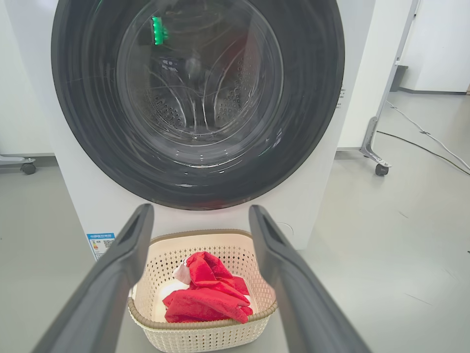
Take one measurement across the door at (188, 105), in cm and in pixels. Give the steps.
Physical size ~ 45.5 cm
Endpoints: (60, 105), (334, 105)
Size in the image = 334 - 60 = 274 px
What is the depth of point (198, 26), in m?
0.400
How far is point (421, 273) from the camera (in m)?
0.613
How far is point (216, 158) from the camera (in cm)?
49.5
